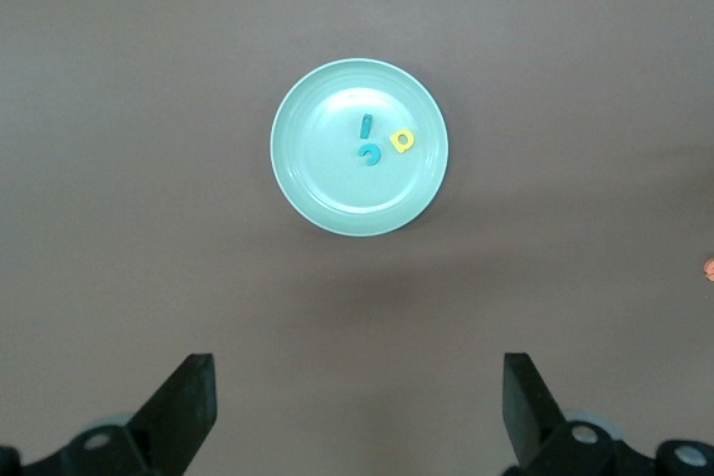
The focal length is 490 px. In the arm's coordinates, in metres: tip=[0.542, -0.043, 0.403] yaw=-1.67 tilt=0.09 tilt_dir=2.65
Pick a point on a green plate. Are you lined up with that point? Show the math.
Green plate: pixel (358, 173)
Going straight down, the gripper lands at: (395, 172)
Error right in the picture ≈ -0.042 m
Error up in the picture ≈ -0.001 m
Picture right, in the arm's axes = (cos(yaw), sin(yaw)) = (cos(-1.67), sin(-1.67)) = (-0.099, -0.995)
Picture up, in the arm's axes = (-sin(yaw), cos(yaw)) = (0.995, -0.099)
Move = error right × picture right + error up × picture up = -0.042 × (-0.099, -0.995) + (-0.001) × (0.995, -0.099) = (0.003, 0.042) m
Target = tip + move = (0.542, -0.043) + (0.003, 0.042) = (0.545, -0.001) m
Length of the move = √(0.003² + 0.042²) = 0.042 m
Lined up (within 0.02 m)? 0.042 ≥ 0.02, so no
